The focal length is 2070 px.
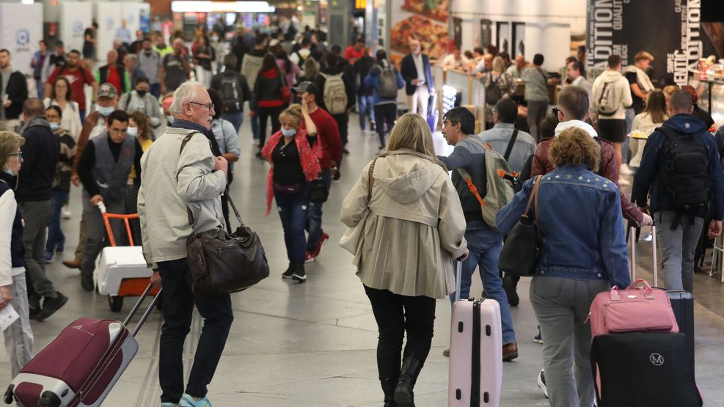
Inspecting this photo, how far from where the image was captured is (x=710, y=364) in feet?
44.6

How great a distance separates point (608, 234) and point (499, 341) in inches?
35.3

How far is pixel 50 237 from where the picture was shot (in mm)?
20554

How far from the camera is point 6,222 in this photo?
1126cm

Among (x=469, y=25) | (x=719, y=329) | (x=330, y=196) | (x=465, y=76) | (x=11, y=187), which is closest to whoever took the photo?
(x=11, y=187)

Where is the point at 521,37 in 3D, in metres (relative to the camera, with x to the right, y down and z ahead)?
(3.72, -3.87, 48.33)

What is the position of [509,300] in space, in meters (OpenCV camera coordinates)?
(1.21, 0.79, 16.97)

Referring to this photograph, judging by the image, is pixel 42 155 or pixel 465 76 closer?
pixel 42 155

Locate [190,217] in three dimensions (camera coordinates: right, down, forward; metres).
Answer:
(-0.86, 0.07, 10.35)

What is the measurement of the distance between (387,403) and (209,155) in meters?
1.56

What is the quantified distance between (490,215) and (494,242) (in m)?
0.41

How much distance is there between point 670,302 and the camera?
959cm

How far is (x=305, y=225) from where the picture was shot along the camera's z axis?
2008 centimetres

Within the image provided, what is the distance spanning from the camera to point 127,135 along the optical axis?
1765 centimetres

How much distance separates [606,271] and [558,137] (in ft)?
2.31

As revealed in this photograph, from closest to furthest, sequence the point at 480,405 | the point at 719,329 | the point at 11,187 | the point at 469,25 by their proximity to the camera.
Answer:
the point at 480,405, the point at 11,187, the point at 719,329, the point at 469,25

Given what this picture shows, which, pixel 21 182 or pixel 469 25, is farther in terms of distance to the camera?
pixel 469 25

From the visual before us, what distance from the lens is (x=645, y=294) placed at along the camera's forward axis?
9.35m

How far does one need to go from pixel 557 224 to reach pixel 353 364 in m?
4.26

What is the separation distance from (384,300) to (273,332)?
16.9 feet

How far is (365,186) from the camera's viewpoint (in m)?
10.5

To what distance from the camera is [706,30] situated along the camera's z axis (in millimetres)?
36363

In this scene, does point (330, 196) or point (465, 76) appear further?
point (465, 76)
